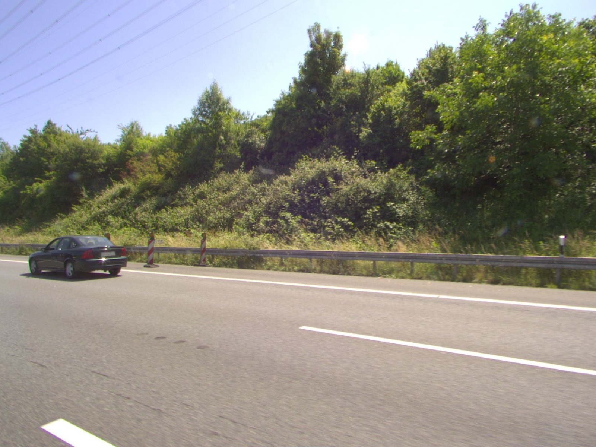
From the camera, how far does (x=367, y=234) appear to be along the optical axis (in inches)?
645

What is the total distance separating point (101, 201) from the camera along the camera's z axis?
1250 inches

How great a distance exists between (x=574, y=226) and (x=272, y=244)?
11.7 m

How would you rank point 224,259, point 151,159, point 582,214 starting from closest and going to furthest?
point 582,214 → point 224,259 → point 151,159

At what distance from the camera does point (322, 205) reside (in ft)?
61.3

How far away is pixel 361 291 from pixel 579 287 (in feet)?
18.9

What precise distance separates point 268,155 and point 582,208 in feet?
70.1

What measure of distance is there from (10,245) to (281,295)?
30111mm

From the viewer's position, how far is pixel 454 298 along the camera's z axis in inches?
324

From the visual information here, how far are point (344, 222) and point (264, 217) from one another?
458cm

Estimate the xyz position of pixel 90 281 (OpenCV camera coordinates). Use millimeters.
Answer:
(-6542, 1756, 11585)

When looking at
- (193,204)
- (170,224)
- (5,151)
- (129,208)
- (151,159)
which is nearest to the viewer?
(170,224)

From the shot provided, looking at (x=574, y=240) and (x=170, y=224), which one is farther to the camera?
(x=170, y=224)

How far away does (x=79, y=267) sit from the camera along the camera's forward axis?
39.4 feet

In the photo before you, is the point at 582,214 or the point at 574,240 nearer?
the point at 574,240

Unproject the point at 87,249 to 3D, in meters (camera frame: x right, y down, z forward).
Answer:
(-6.79, 0.81, 11.87)

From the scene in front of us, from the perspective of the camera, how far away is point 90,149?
38.0 metres

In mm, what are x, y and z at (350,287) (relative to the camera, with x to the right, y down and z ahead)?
(1452, 1706, 10058)

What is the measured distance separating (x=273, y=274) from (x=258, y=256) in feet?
8.44

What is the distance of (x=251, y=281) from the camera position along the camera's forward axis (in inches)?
446

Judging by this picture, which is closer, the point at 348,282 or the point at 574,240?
the point at 348,282

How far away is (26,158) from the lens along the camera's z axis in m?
42.8

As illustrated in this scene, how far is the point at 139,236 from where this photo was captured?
77.2 ft
